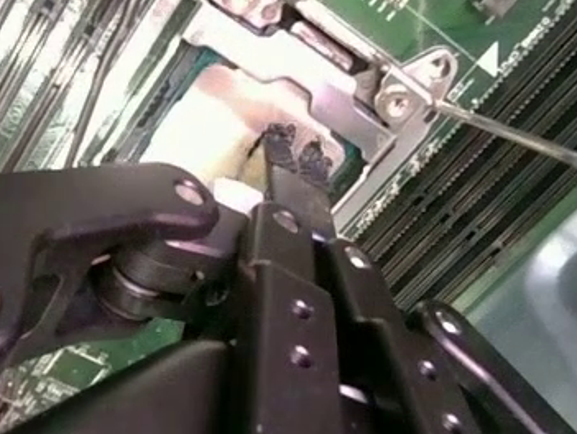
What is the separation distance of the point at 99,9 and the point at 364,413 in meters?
0.106

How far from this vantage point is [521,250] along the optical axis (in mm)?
196

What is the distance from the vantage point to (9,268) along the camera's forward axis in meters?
0.074

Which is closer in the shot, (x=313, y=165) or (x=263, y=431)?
(x=263, y=431)

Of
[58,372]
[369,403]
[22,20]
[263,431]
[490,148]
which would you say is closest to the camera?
[263,431]

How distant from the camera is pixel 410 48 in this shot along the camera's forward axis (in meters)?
0.162

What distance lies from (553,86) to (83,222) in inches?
5.04

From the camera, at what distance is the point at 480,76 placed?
0.168 meters

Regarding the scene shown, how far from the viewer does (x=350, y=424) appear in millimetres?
87

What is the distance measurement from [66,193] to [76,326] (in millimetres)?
22

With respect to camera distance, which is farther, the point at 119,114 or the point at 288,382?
the point at 119,114

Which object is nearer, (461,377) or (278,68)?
(461,377)

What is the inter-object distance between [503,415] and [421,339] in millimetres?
18

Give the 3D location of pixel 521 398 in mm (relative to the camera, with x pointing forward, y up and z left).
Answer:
(109, -29, -38)

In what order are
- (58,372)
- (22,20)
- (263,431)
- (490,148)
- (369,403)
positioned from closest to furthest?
1. (263,431)
2. (369,403)
3. (22,20)
4. (490,148)
5. (58,372)

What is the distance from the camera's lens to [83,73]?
0.498 feet

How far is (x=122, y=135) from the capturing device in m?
0.159

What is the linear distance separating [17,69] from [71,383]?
0.107 meters

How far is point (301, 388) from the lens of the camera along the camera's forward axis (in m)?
0.077

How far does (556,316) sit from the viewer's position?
184 millimetres

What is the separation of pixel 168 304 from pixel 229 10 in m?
0.071

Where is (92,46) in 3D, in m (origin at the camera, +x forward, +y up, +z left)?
(0.149, 0.040, 0.046)

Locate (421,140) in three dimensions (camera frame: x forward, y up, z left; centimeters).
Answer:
(17.3, 2.0, -3.4)
